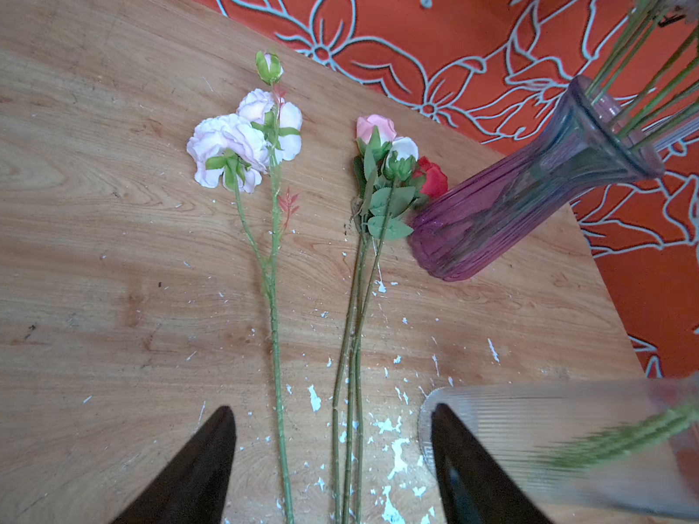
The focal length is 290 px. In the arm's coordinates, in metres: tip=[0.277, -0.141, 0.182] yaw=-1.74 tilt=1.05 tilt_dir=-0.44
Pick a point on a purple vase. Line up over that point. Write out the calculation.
Purple vase: at (517, 204)
Spot straight below the gripper: (233, 430)
Error right in the image ≈ 0.221 m
Error up in the image ≈ 0.179 m
Image right, in the arm's axes = (cos(yaw), sin(yaw)) = (cos(-1.74), sin(-1.74)) = (-0.168, -0.986)
Image up, in the arm's axes = (-sin(yaw), cos(yaw)) = (0.986, -0.168)
Move = error right · image right + error up · image up = 0.221 · (-0.168, -0.986) + 0.179 · (0.986, -0.168) = (0.139, -0.248) m
Target = tip + move = (0.277, -0.141) + (0.139, -0.248) = (0.416, -0.389) m
Distance to move = √(0.139² + (-0.248)²) = 0.284 m
Lined up already (within 0.02 m)? 0.284 ≥ 0.02, so no
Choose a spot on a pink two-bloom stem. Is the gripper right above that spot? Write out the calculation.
Pink two-bloom stem: at (231, 145)
Spot straight below the gripper: (233, 430)
Error right in the image ≈ -0.045 m
Error up in the image ≈ 0.220 m
Image right, in the arm's axes = (cos(yaw), sin(yaw)) = (cos(-1.74), sin(-1.74)) = (-0.168, -0.986)
Image up, in the arm's axes = (-sin(yaw), cos(yaw)) = (0.986, -0.168)
Move = error right · image right + error up · image up = -0.045 · (-0.168, -0.986) + 0.220 · (0.986, -0.168) = (0.224, 0.007) m
Target = tip + move = (0.277, -0.141) + (0.224, 0.007) = (0.501, -0.134) m
Distance to move = √(0.224² + 0.007²) = 0.224 m
Lined up (within 0.02 m)? 0.224 ≥ 0.02, so no
